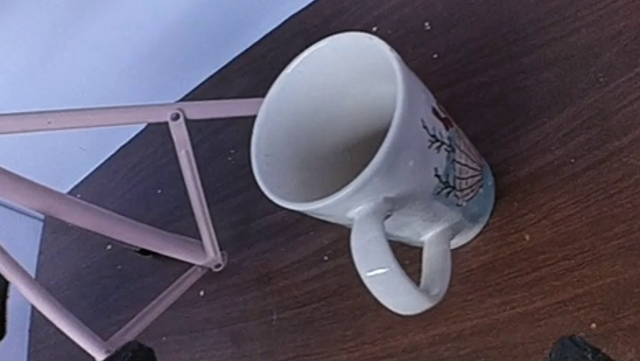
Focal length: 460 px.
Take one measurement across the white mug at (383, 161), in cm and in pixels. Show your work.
Real span: about 7.5 cm
Edge pixels: (328, 221), (437, 104)
Apparent span = sqrt((437 - 328)^2 + (221 - 104)^2) = 160 px
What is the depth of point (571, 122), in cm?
27.9
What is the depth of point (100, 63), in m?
0.564
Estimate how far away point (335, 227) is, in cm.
36.2
